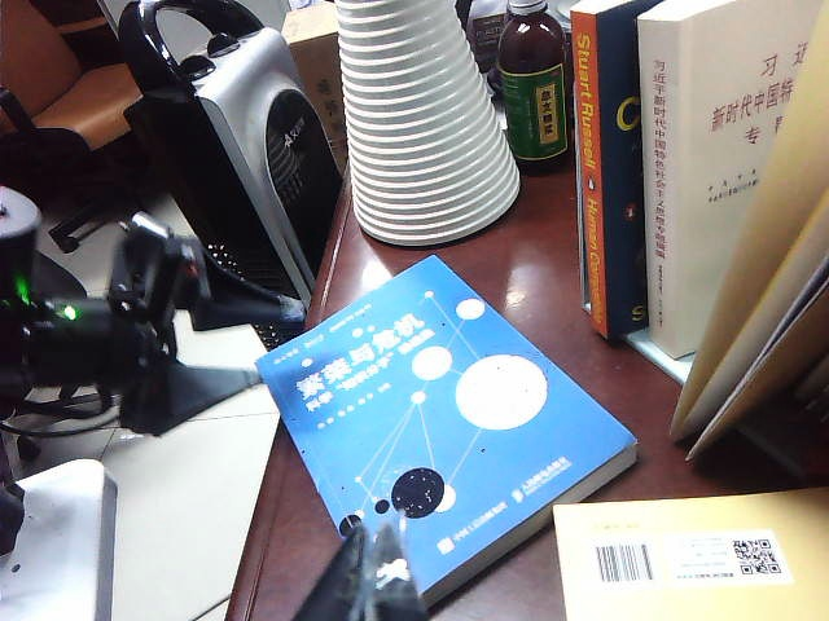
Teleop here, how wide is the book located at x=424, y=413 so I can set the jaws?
Width-wise, the book located at x=424, y=413 comes in at 17.3 cm.
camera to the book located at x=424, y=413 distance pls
From the lens, the book located at x=424, y=413 is about 39.4 cm away.
